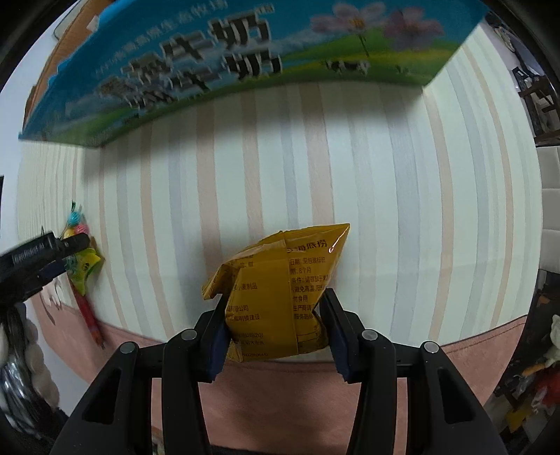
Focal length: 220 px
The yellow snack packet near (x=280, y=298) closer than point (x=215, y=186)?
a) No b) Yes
b)
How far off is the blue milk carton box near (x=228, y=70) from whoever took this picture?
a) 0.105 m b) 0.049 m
a)
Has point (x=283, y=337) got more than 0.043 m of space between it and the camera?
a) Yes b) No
a)
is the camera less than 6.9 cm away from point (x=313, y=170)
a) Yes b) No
b)
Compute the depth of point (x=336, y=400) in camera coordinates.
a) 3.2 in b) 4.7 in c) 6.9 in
c)
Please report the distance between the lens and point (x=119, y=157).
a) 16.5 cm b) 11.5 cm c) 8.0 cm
a)
